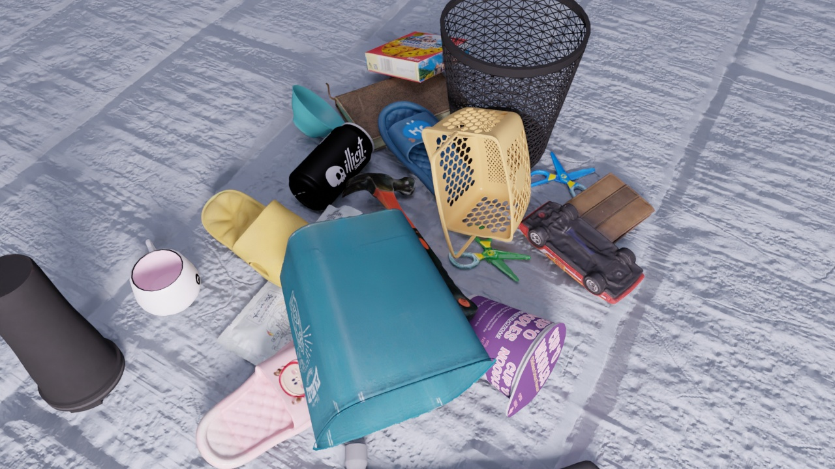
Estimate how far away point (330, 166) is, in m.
0.94
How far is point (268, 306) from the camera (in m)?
0.84
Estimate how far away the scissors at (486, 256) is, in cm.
91.2
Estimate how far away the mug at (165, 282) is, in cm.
86.4
